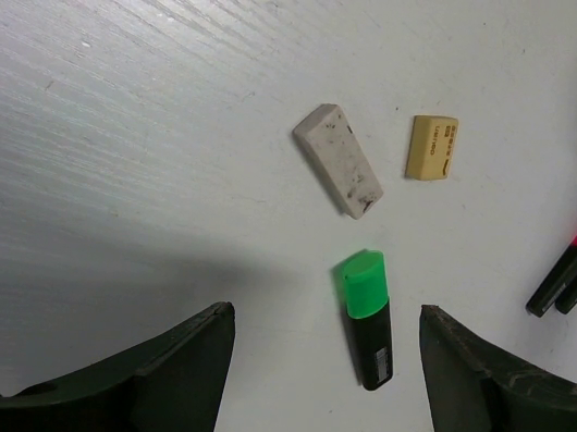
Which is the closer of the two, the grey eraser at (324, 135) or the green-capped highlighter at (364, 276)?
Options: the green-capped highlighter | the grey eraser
the grey eraser
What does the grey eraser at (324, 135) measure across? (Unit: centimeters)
2.2 centimeters
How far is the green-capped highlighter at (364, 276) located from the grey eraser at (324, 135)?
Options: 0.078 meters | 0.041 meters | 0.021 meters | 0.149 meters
0.078 meters
